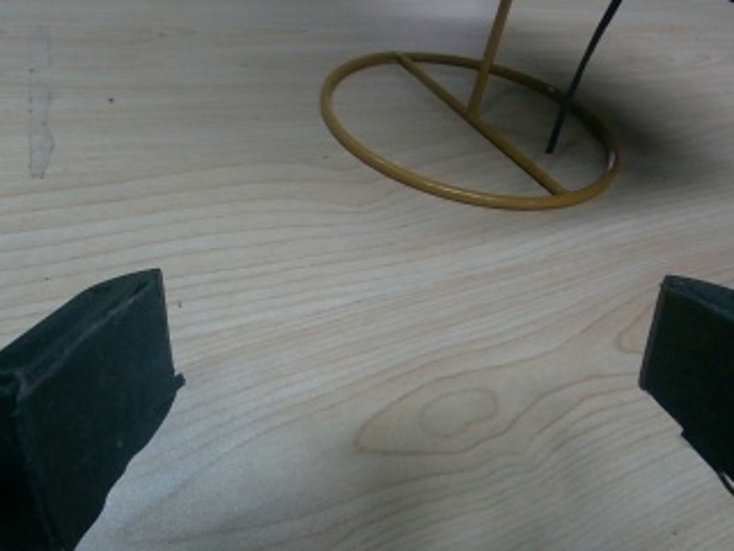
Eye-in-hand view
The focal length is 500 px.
- depth reading for point (352, 223): 19.5 cm
- camera range to point (95, 267): 15.9 cm
- depth of point (368, 382): 14.5 cm
- camera-to-point (129, 308) distance: 7.4 cm
- further back: point (514, 109) or point (308, 311): Point (514, 109)
- depth of point (425, 412): 14.1 cm
- distance from point (95, 267) to point (425, 412): 11.3 cm
